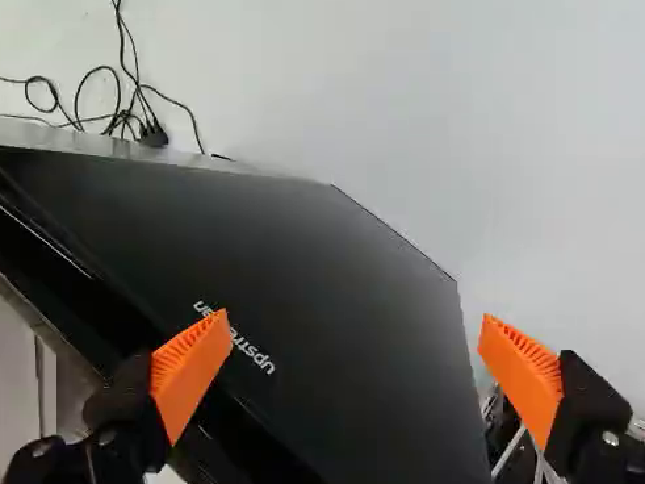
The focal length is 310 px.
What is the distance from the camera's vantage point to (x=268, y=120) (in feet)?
3.286

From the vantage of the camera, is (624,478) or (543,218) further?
(543,218)

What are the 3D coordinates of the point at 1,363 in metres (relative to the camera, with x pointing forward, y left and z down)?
(0.388, 0.368, 0.141)

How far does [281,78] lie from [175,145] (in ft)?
1.473

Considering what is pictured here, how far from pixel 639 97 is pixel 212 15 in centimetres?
118.8

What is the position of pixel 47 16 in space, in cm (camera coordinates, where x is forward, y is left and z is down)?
(127.6, 102.2, -84.2)

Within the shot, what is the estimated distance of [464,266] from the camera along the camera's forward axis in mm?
836

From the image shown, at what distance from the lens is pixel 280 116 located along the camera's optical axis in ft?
3.232

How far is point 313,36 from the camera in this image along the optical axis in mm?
917

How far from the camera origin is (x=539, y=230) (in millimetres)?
758

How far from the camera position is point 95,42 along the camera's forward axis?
1209mm

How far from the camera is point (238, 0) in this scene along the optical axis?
98.6 cm

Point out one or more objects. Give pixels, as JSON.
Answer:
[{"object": "smooth black outer door panel", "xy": [331, 266]}]

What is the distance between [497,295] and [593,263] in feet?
0.797

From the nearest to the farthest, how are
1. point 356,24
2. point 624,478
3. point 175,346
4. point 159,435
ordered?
1. point 624,478
2. point 159,435
3. point 175,346
4. point 356,24

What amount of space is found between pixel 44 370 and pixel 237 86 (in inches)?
34.73

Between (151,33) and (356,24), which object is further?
(151,33)

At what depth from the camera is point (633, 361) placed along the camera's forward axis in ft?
2.317
